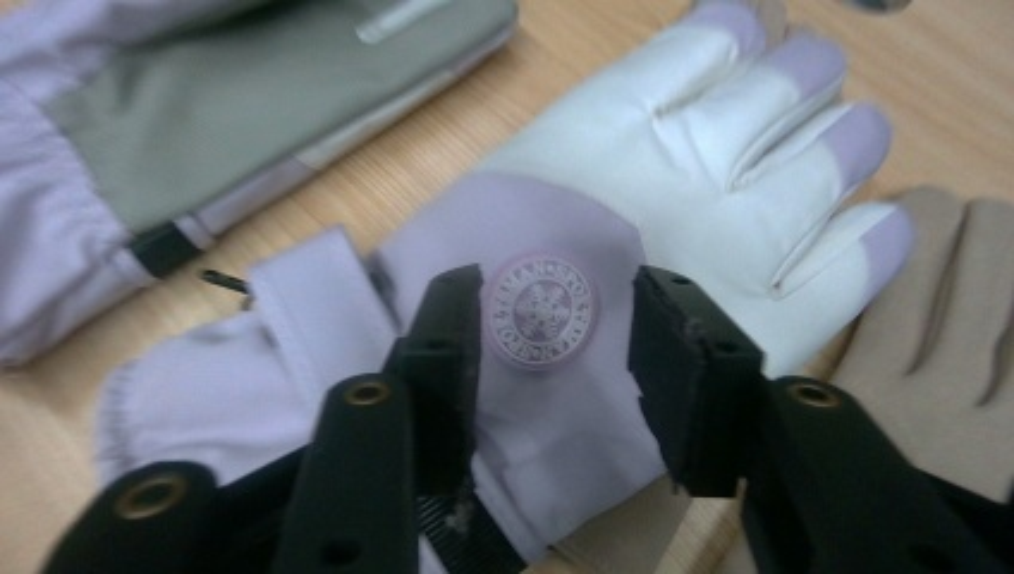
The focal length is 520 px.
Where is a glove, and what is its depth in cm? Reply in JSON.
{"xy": [687, 168], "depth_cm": 13.8}
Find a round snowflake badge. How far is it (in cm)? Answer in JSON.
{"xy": [539, 302], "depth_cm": 12.7}
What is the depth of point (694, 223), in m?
0.136
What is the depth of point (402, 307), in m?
0.129
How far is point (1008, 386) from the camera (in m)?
0.164
